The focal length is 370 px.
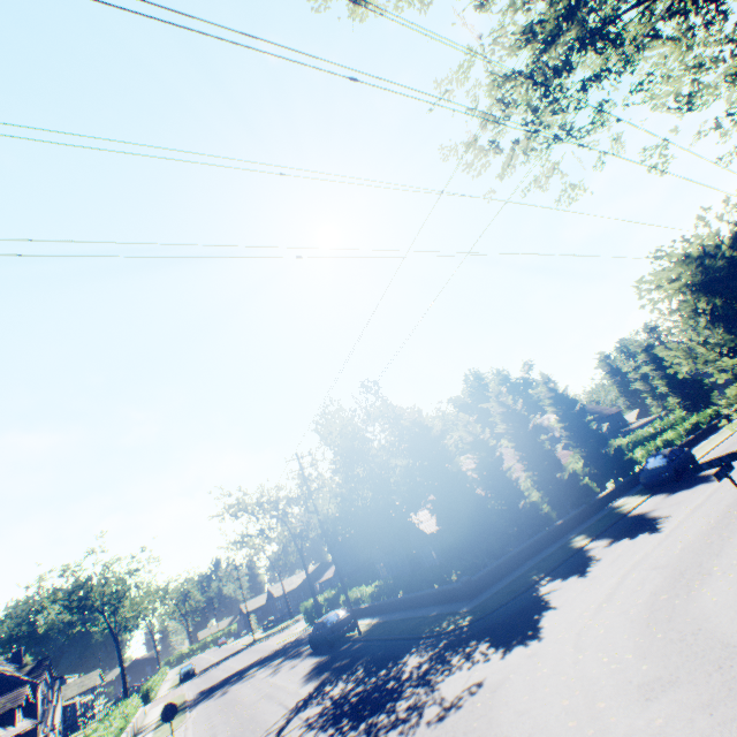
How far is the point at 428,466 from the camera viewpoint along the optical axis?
21.9m

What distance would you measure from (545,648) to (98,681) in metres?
93.6

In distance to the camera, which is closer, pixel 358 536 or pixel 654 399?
pixel 358 536

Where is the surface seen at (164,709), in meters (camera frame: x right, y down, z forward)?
(-6.97, 11.64, 12.56)

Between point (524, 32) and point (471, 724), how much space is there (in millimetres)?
18847

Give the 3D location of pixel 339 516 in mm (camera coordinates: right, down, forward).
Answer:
(-2018, 10171, 25328)

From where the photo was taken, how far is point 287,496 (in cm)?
4778

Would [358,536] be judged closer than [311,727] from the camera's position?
No

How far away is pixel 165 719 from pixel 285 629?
4625cm

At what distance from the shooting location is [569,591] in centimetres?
1266

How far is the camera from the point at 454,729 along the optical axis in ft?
25.9

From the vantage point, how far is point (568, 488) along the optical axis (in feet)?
79.7

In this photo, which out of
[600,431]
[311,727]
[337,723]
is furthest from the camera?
[600,431]

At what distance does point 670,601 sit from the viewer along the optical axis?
871 centimetres

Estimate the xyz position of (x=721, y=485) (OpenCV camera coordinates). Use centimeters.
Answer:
(1574, 521, 1644)

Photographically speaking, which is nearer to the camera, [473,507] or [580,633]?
[580,633]

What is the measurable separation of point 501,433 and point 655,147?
213 feet

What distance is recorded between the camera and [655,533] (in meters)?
14.2

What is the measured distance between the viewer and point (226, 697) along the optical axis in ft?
77.9

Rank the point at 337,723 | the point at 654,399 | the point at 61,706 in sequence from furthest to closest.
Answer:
the point at 654,399 → the point at 61,706 → the point at 337,723

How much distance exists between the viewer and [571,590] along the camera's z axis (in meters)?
12.7

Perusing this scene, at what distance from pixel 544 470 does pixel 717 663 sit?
20.7m

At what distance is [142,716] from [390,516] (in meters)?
29.7
